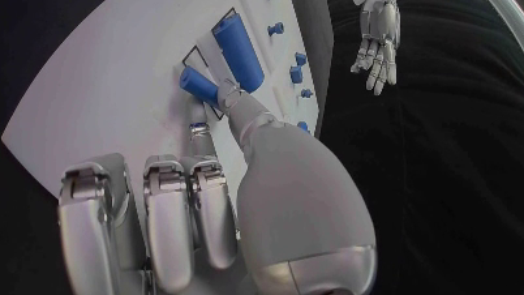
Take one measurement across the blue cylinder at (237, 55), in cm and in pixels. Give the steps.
Actual size ≈ 2.6 cm
Edge pixels: (227, 60), (253, 48)
Size in the image = √((253 − 227)² + (60 − 48)²) = 29 px
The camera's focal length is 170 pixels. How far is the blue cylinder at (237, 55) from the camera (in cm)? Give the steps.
Distance from the camera = focal length × actual size ÷ size in the image = 170 × 2.6 ÷ 29 = 15.2 cm
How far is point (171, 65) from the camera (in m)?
0.128
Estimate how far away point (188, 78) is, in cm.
11.6
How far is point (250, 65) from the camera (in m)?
0.156
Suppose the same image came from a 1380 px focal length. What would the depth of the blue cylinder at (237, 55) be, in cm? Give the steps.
Distance from the camera = focal length × actual size ÷ size in the image = 1380 × 2.6 ÷ 29 = 123.7 cm
